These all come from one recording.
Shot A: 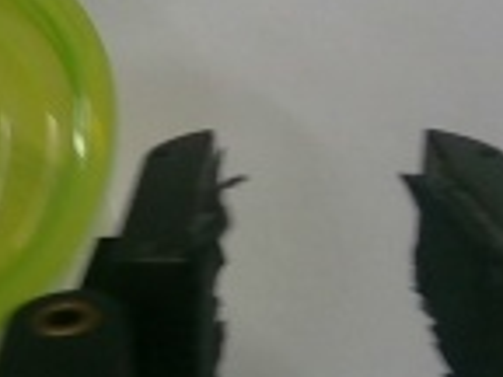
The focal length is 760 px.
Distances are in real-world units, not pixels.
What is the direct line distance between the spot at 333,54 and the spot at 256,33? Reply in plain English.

I get 24 mm.

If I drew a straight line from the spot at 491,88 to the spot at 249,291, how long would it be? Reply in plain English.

Roughly 84 mm.

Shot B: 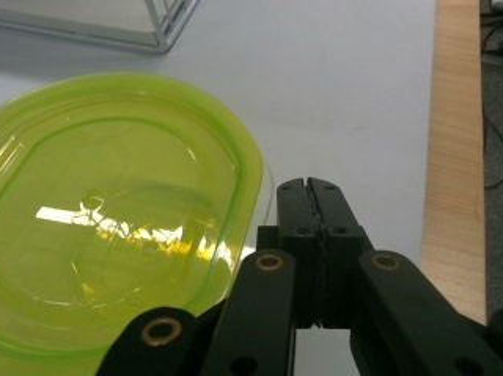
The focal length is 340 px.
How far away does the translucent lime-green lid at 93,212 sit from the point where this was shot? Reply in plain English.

Around 176 mm.

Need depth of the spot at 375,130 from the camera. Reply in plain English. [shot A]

199 mm.

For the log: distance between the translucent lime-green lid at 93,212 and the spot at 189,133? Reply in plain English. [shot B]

Just about 63 mm.

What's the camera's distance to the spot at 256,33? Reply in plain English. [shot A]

It's about 220 mm away.

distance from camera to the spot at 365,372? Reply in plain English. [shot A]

It's roughly 169 mm from the lens.

